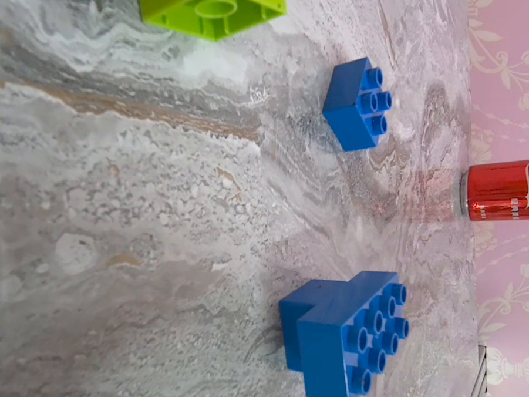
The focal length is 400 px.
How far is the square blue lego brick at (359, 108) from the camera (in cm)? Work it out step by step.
Actual span ≈ 4.5 cm
Edges: (340, 64), (375, 146)
Span in pixels = √((375 − 340)² + (146 − 64)²) = 89 px
Distance from the camera = focal length × actual span / span in pixels = 400 × 4.5 / 89 = 20.2 cm
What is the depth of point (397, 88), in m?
0.302
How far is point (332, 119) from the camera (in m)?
0.210
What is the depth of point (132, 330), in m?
0.116
